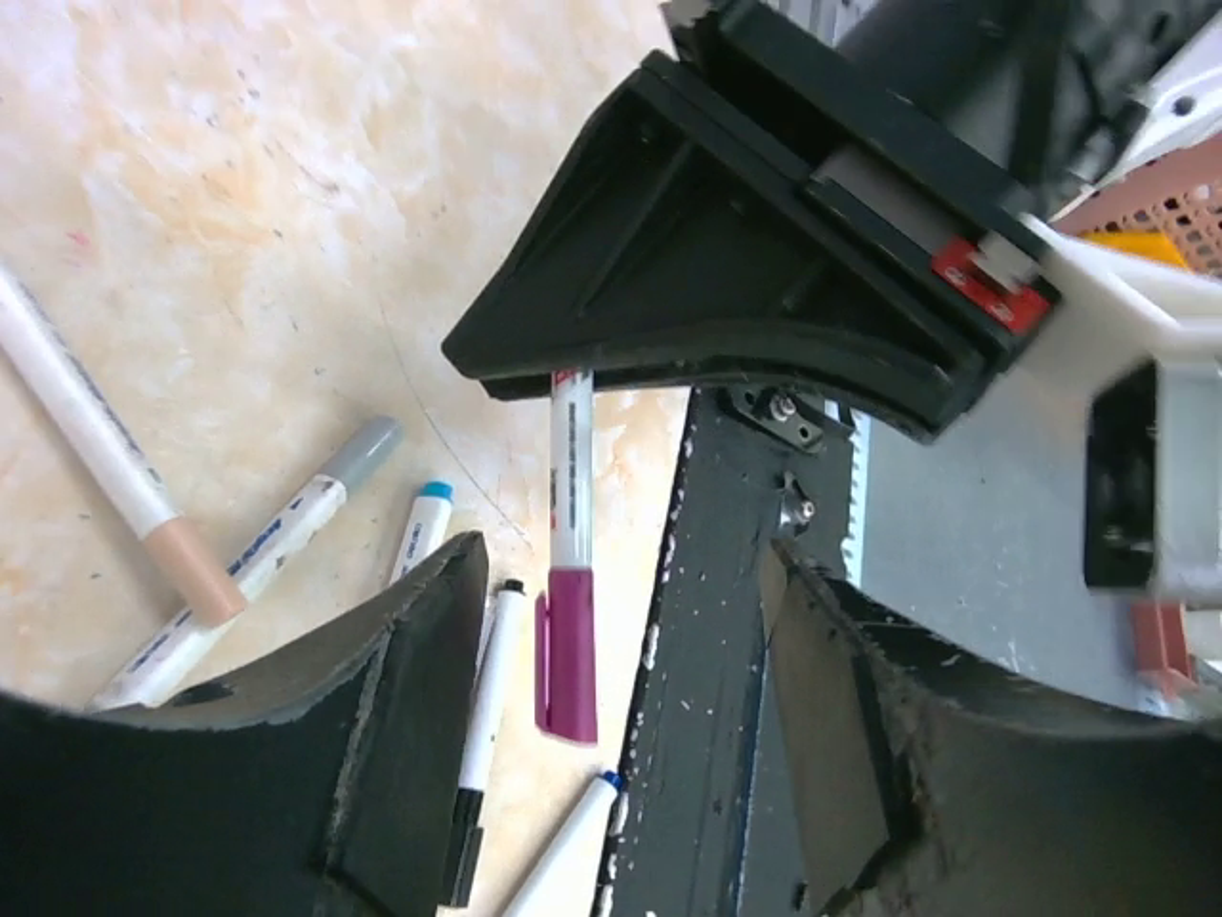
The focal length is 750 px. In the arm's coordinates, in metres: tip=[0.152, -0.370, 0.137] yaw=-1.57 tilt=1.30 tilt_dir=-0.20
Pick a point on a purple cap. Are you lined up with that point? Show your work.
Purple cap: pixel (566, 702)
Spot straight below the gripper: (544, 584)
Error right in the picture ≈ 0.009 m
Error up in the picture ≈ -0.026 m
Picture right, in the arm's axes = (cos(yaw), sin(yaw)) = (cos(-1.57), sin(-1.57)) = (0.001, -1.000)
Picture up, in the arm's axes = (-sin(yaw), cos(yaw)) = (1.000, 0.001)
Move = error right * picture right + error up * picture up = 0.009 * (0.001, -1.000) + (-0.026) * (1.000, 0.001) = (-0.026, -0.009) m
Goal = tip + move = (0.152, -0.370) + (-0.026, -0.009) = (0.126, -0.379) m
Length of the move = sqrt((-0.026)^2 + (-0.009)^2) = 0.028 m
Lined up (within 0.02 m)? 0.028 >= 0.02, so no
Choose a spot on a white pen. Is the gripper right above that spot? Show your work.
White pen: pixel (31, 339)
Spot straight below the gripper: (544, 584)
Error right in the picture ≈ -0.118 m
Error up in the picture ≈ 0.065 m
Picture right, in the arm's axes = (cos(yaw), sin(yaw)) = (cos(-1.57), sin(-1.57)) = (0.001, -1.000)
Picture up, in the arm's axes = (-sin(yaw), cos(yaw)) = (1.000, 0.001)
Move = error right * picture right + error up * picture up = -0.118 * (0.001, -1.000) + 0.065 * (1.000, 0.001) = (0.065, 0.118) m
Goal = tip + move = (0.152, -0.370) + (0.065, 0.118) = (0.217, -0.252) m
Length of the move = sqrt(0.065^2 + 0.118^2) = 0.135 m
Lined up (within 0.02 m)? 0.135 >= 0.02, so no
